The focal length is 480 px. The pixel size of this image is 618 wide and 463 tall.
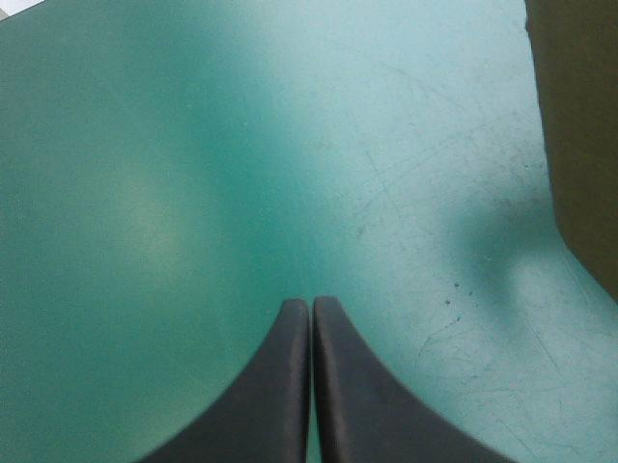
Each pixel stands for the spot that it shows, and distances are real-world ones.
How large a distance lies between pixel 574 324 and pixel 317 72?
279 millimetres

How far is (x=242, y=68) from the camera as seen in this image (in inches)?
17.45

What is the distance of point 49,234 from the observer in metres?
0.423

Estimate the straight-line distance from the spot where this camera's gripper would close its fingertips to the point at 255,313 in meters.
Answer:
0.250

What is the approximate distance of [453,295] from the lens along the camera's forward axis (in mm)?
338

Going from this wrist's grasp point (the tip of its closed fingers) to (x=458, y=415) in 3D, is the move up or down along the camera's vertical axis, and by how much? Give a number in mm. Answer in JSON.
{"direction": "down", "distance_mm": 103}

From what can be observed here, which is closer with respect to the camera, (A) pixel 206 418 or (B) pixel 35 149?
(A) pixel 206 418

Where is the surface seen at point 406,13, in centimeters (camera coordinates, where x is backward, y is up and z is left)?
(-42.6, 17.2, -8.9)

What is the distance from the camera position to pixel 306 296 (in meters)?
0.359

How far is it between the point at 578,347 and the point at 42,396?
0.389 meters

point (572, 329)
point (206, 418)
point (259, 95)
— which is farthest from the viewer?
point (259, 95)

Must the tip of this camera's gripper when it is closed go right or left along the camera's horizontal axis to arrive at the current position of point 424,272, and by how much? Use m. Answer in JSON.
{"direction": "right", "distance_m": 0.085}

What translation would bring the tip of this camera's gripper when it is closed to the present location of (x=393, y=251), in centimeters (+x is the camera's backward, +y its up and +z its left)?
(-23.7, -0.1, -6.4)

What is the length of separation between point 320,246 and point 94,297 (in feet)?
0.627

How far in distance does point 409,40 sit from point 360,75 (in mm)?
52

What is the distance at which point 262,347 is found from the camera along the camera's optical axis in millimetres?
92

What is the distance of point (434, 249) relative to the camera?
1.153 ft

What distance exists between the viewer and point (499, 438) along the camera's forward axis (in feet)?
0.995

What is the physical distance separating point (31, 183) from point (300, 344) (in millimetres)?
437

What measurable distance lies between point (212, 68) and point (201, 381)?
277mm

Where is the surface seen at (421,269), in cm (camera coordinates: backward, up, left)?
(-34.8, -4.5, -8.5)

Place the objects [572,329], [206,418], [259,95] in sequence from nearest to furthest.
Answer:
[206,418] < [572,329] < [259,95]

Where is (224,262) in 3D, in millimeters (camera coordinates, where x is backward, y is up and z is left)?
(-381, -44, 64)

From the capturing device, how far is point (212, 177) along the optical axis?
410mm

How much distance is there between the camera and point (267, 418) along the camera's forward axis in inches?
2.71

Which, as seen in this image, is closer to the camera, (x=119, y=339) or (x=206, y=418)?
(x=206, y=418)
